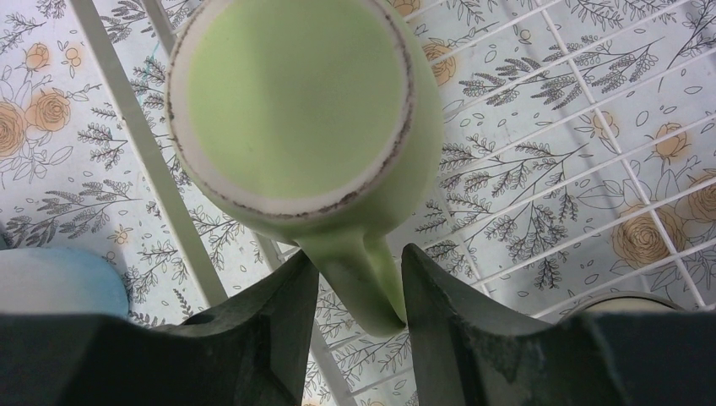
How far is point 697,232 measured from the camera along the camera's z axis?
205 millimetres

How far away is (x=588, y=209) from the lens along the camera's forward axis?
212mm

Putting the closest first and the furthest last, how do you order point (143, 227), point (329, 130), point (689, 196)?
point (329, 130)
point (689, 196)
point (143, 227)

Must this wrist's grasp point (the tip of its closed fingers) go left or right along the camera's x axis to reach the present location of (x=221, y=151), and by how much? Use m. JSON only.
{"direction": "left", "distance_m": 0.030}

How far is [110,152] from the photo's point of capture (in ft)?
0.800

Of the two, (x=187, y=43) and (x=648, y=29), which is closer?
(x=187, y=43)

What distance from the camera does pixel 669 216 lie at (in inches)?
8.14

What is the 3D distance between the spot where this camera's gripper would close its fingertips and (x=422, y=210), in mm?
84

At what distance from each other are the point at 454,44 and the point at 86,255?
267 mm

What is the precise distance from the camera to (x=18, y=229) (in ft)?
0.826

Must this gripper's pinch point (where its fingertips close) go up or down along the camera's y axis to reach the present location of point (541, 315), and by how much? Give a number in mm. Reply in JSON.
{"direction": "down", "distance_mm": 45}

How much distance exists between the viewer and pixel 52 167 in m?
0.249

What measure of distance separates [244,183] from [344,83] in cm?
3.1

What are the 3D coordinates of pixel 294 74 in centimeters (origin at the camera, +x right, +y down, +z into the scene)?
(-1.5, -2.9, 8.0)

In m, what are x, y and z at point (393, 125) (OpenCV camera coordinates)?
(0.007, -0.018, 0.080)

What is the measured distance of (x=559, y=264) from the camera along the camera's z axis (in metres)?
0.214

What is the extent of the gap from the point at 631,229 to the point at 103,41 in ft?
0.896

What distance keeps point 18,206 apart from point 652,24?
42.1 cm

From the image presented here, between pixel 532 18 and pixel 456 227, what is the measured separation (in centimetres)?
13.2

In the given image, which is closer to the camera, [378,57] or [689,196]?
[378,57]

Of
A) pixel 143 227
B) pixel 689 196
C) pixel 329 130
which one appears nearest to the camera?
pixel 329 130

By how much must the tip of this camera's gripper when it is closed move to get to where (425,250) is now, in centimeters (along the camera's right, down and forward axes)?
(4.0, 0.8, 7.3)

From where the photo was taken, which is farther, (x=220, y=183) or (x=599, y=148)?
(x=599, y=148)

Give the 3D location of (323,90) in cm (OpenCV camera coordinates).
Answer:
(-0.8, -2.6, 8.0)

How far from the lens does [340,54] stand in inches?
3.16

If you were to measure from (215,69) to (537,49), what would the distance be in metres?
0.200

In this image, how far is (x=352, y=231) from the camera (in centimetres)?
9.5
